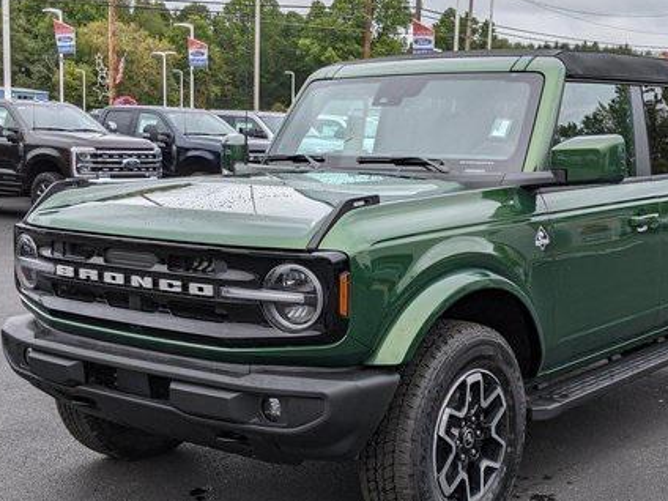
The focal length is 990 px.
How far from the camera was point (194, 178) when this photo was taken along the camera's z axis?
179 inches

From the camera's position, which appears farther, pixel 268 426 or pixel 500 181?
pixel 500 181

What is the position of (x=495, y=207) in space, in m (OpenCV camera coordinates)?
(0.65, -0.17, 3.93)

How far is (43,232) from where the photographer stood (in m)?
3.95

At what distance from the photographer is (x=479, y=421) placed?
3.81 meters

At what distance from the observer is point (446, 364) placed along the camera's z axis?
3535mm

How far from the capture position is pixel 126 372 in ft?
11.6

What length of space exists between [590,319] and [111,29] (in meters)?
41.7

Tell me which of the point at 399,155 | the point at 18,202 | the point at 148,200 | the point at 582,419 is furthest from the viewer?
the point at 18,202

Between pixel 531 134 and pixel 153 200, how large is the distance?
166 centimetres

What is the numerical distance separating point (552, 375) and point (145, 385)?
1.85 m

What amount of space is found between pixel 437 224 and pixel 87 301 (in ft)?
4.52

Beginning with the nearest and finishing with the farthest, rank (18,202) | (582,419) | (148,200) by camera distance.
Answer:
(148,200), (582,419), (18,202)

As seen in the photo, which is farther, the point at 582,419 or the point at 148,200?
the point at 582,419

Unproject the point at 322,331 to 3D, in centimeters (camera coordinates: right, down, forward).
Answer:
(-4, 27, 324)

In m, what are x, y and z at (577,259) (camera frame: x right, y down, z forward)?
(1.07, 0.04, 4.31)

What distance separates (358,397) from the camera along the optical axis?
3.24 meters

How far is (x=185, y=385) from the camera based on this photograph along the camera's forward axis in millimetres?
3340

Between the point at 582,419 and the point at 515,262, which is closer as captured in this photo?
the point at 515,262

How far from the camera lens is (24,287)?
4.17 meters

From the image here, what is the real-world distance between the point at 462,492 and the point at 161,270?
1420mm

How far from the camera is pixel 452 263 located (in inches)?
144

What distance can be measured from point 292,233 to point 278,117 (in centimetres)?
1946
